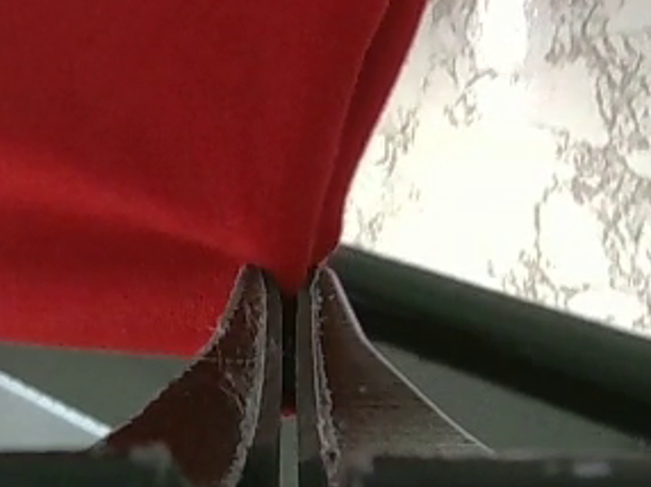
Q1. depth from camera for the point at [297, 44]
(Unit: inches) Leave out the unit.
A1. 7.0

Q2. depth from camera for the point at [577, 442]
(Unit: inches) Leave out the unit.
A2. 12.0

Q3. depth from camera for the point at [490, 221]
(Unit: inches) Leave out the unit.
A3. 11.0

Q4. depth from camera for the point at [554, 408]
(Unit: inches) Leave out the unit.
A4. 11.9

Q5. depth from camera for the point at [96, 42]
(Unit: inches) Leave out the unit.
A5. 7.7

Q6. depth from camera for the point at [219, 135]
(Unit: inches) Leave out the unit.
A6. 6.8

